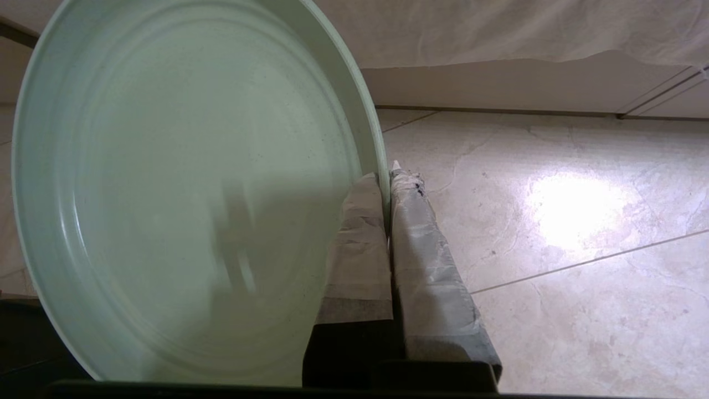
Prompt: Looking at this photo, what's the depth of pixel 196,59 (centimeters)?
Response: 16.1 cm

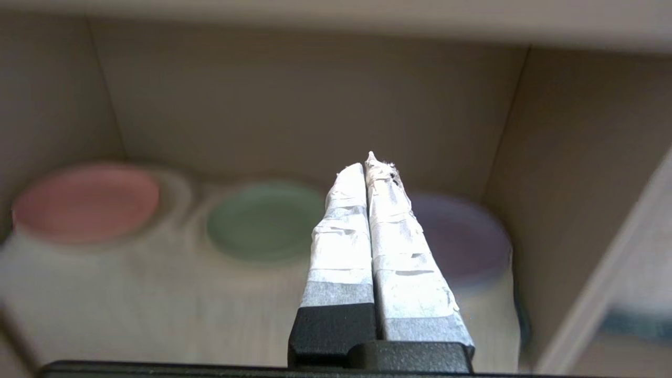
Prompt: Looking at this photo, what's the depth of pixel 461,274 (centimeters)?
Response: 43.9 cm

